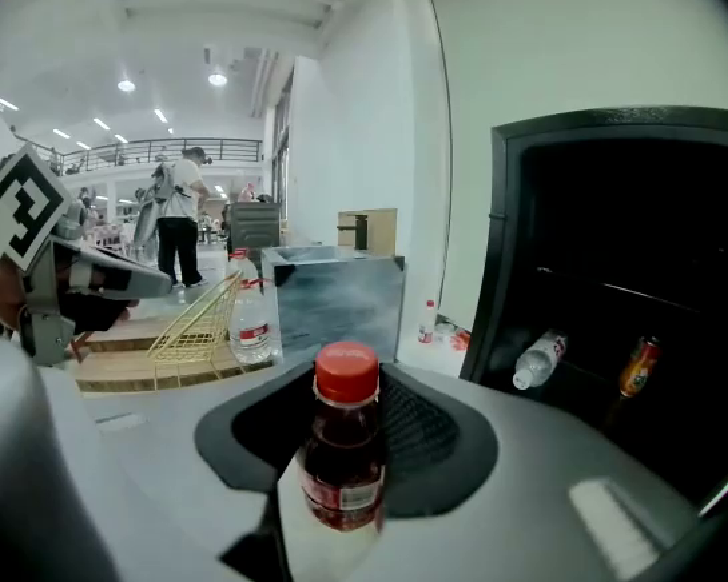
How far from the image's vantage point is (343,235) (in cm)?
134.6

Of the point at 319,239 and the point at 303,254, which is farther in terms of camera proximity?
the point at 319,239

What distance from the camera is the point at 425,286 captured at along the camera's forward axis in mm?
953

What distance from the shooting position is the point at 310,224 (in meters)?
1.952

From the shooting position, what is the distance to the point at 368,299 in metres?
0.801

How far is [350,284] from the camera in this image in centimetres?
73.5

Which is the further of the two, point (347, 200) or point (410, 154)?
point (347, 200)

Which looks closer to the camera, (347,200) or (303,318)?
(303,318)

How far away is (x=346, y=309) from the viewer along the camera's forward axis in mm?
756

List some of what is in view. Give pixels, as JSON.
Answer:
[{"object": "soda bottle", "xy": [343, 450]}, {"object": "orange bottle", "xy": [636, 366]}, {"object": "water bottle", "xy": [537, 361]}]

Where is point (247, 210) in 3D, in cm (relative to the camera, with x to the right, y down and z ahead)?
(-114.9, -78.9, 172.6)

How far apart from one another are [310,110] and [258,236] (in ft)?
4.819

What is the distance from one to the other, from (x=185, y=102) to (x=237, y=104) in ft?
5.067

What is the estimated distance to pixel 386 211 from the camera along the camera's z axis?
3.112 ft

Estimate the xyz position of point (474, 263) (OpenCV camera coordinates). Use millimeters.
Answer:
(507, -115, 874)

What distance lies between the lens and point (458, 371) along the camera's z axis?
2.613ft

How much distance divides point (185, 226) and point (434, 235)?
7.469 feet

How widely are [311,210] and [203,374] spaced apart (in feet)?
5.466
